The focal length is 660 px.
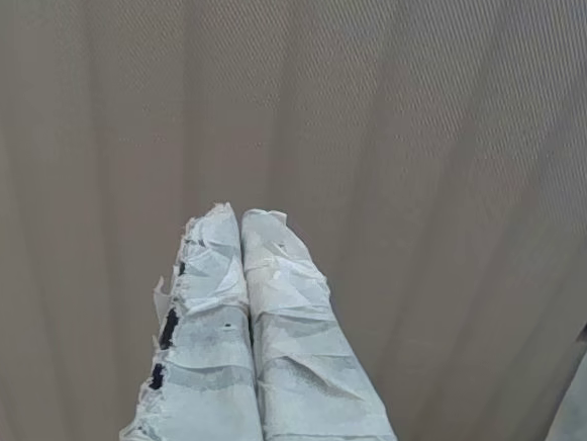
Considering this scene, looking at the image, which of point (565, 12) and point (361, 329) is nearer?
point (565, 12)

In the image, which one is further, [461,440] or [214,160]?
[461,440]

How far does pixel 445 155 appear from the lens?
1.137 feet

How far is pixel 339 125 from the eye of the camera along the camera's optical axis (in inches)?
12.91

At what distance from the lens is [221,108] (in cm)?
31.4

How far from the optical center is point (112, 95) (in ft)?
0.993

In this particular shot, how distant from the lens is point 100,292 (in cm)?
38.1

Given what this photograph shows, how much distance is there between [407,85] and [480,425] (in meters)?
0.305

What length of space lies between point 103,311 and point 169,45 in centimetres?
17.8

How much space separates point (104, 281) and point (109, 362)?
0.253 ft

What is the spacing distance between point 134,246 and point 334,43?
15.2cm

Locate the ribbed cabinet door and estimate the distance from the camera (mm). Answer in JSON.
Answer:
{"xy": [142, 52], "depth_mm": 293}

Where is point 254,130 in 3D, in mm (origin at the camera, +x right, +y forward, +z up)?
(-20, 325, 43)

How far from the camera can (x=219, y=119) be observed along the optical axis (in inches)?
12.53

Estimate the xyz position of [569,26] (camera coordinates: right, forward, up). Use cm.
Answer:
(11.6, 31.2, 8.2)

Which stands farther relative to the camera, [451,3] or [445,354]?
[445,354]

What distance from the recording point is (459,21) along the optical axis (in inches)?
11.93

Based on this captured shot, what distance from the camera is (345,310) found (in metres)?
0.411
